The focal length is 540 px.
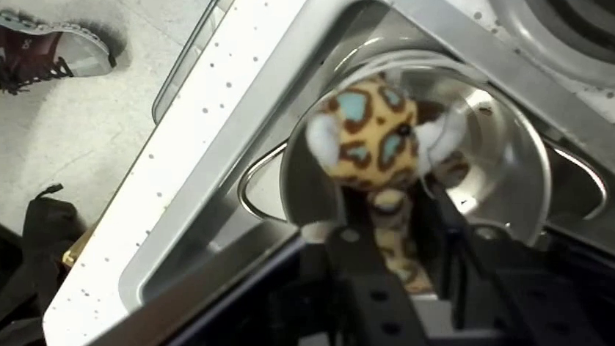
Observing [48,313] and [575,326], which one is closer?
[575,326]

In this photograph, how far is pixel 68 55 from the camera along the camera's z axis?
31.23 inches

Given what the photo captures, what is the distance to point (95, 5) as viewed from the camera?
2.666 feet

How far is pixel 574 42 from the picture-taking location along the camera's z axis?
0.687ft

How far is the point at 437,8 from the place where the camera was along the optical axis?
0.704ft

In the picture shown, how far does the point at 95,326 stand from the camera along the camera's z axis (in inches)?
13.29

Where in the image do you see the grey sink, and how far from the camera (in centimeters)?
(264, 88), 24.4 centimeters

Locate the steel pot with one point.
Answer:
(501, 163)

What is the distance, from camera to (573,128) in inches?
9.13

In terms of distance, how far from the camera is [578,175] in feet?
0.812

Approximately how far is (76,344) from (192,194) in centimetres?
15.3

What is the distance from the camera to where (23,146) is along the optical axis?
0.966m

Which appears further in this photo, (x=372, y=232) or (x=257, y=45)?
(x=257, y=45)

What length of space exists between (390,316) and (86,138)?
0.926 meters

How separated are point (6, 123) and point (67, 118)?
12.9 centimetres

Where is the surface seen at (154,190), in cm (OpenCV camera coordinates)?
(-8.0, 0.9, 28.0)

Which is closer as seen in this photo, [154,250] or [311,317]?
[311,317]

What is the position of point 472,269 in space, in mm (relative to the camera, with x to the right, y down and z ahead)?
(35, 20, 116)

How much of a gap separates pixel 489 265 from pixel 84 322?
295 millimetres
